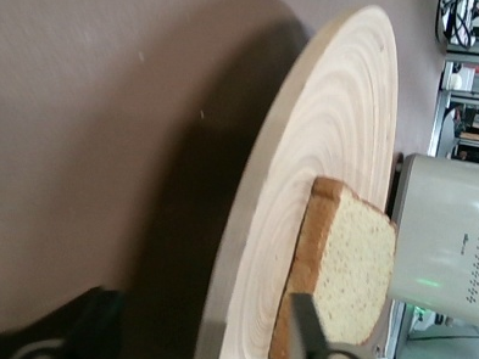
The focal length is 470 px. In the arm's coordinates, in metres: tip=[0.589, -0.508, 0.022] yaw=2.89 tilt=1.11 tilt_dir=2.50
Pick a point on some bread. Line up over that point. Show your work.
Bread: pixel (344, 253)
Where the gripper would land: (151, 293)
Gap right in the picture: about 0.136 m
Gap up in the picture: about -0.065 m (measured parallel to the ground, though from here the point appears above the landing spot)
Picture right, in the arm's axes = (cos(yaw), sin(yaw)) = (cos(2.89), sin(2.89)) = (-0.969, 0.249)
Picture up, in the arm's axes = (-sin(yaw), cos(yaw)) = (-0.249, -0.969)
Move = gap right * picture right + gap up * picture up = 0.136 * (-0.969, 0.249) + (-0.065) * (-0.249, -0.969) = (-0.116, 0.097) m
Target = tip + move = (0.589, -0.508) + (-0.116, 0.097) = (0.473, -0.411) m
Length of the move = sqrt((-0.116)^2 + 0.097^2) = 0.151 m
Lined up before moving (within 0.02 m)? 0.151 >= 0.02, so no
